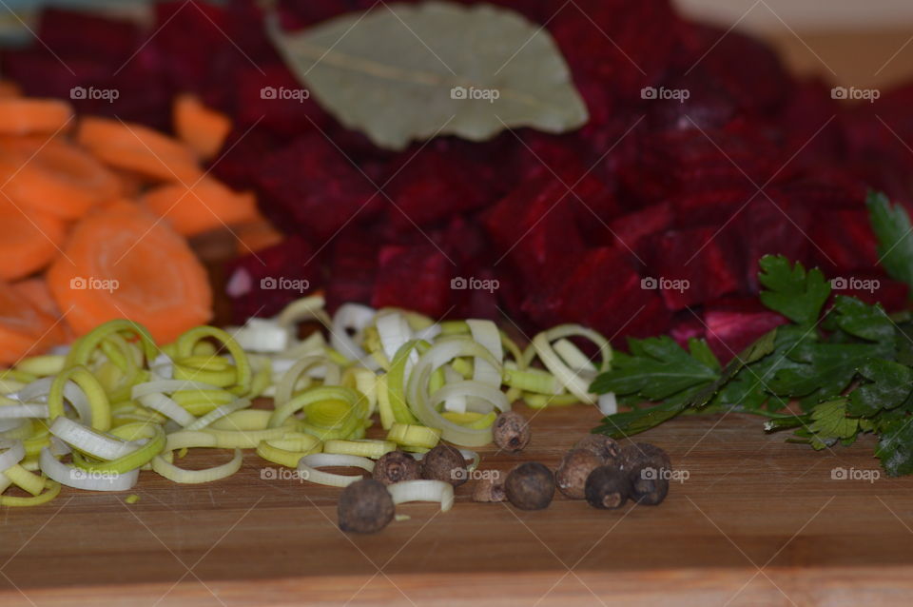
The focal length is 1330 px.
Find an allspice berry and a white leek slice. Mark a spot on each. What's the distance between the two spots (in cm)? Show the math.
Allspice berry: at (647, 472), depth ≈ 14.6 cm
White leek slice: at (425, 400), depth ≈ 16.1 cm
Gap across the image ≈ 2.6 cm
Depth gap = 16.1 - 14.6 = 1.5 cm
Distance = √(gap across the image² + depth gap²) = √(2.6² + 1.5²) = 3.0 cm
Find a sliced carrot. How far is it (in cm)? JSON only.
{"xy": [129, 275], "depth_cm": 17.9}
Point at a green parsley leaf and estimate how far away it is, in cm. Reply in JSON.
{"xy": [792, 289], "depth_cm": 16.3}
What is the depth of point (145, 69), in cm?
21.9
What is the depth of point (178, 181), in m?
0.198
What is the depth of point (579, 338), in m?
0.175
